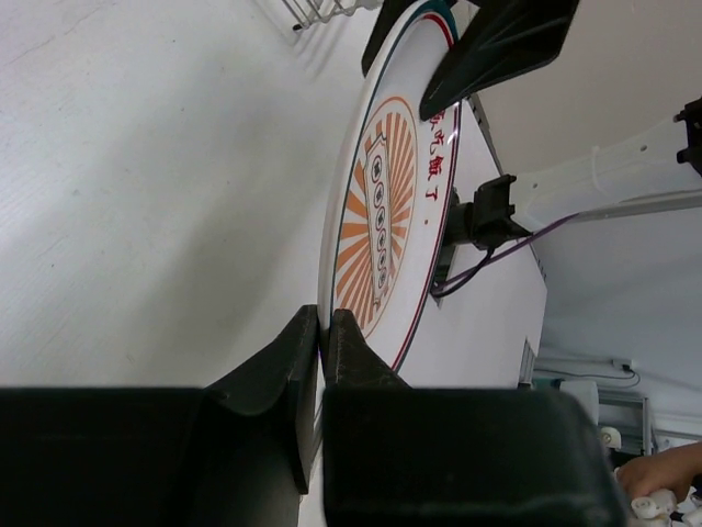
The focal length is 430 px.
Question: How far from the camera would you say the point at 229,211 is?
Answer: Maybe 38.8 cm.

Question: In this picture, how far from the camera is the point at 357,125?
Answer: 13.1 cm.

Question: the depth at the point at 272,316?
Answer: About 41.6 cm from the camera.

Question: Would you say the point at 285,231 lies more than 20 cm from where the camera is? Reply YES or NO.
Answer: YES

